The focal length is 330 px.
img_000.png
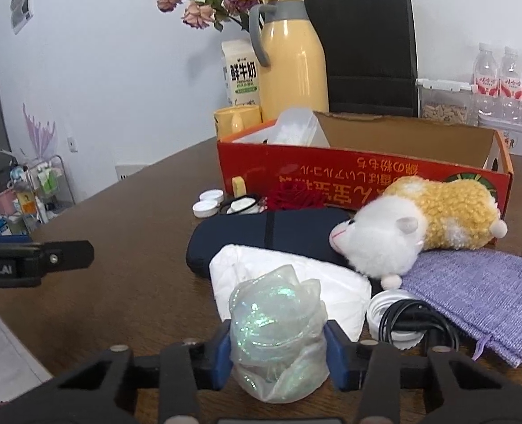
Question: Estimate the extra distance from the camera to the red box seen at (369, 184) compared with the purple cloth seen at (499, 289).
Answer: 14.0cm

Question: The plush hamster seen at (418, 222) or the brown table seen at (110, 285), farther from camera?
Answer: the brown table

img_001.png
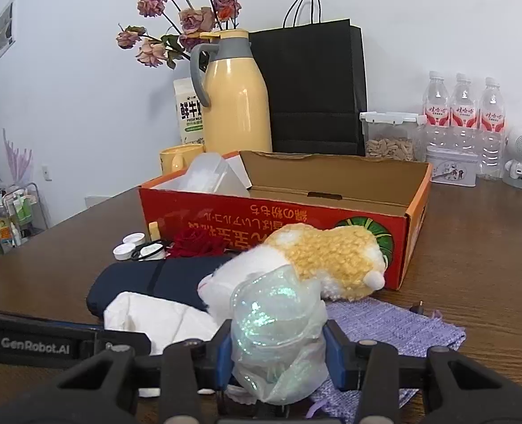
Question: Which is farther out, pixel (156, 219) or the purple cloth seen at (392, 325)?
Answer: pixel (156, 219)

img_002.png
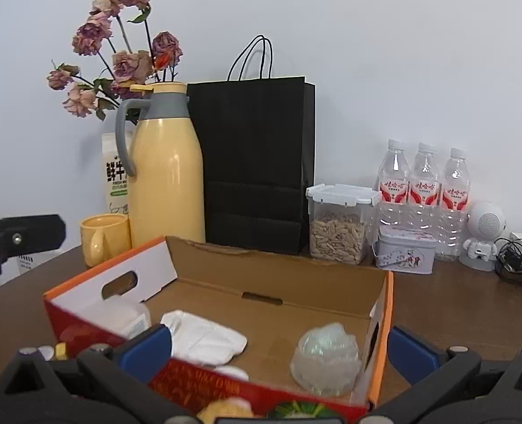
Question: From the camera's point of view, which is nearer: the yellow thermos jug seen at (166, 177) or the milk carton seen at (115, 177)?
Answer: the yellow thermos jug

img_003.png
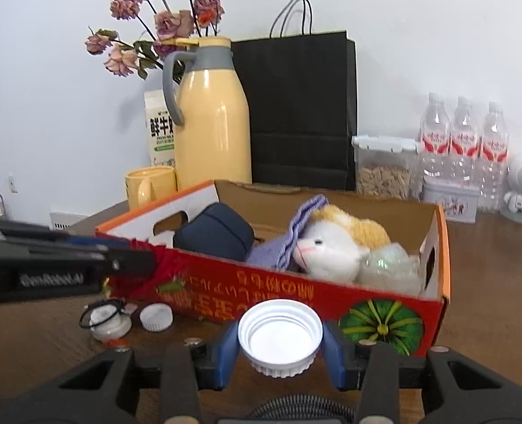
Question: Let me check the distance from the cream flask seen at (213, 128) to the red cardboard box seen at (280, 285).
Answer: 37.8cm

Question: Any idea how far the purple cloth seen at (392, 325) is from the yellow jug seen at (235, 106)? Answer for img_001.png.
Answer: 52.0cm

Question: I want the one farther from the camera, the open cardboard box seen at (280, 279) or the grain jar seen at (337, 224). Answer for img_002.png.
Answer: the grain jar

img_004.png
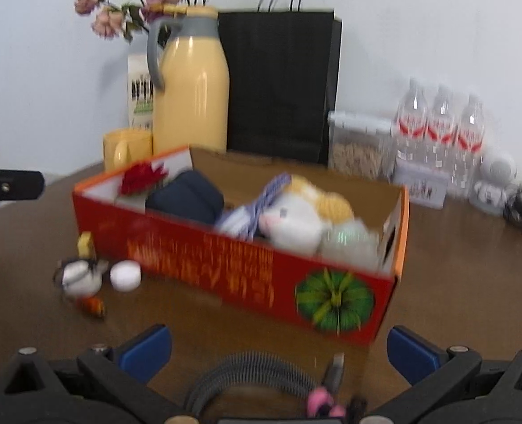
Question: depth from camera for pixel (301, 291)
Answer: 23.7cm

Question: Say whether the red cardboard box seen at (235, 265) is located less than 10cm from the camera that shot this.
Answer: no

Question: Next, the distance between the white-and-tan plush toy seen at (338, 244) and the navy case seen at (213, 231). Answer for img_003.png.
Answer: 12.8cm

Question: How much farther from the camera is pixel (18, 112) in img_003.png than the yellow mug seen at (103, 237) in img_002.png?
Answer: 67.7cm

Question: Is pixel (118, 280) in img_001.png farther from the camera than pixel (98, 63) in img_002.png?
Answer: no

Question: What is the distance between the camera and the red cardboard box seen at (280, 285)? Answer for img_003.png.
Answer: 22.4cm

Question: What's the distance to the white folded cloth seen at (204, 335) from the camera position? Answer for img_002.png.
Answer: 34.1cm

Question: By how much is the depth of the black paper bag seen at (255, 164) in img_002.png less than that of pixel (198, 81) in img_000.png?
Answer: 39.3cm

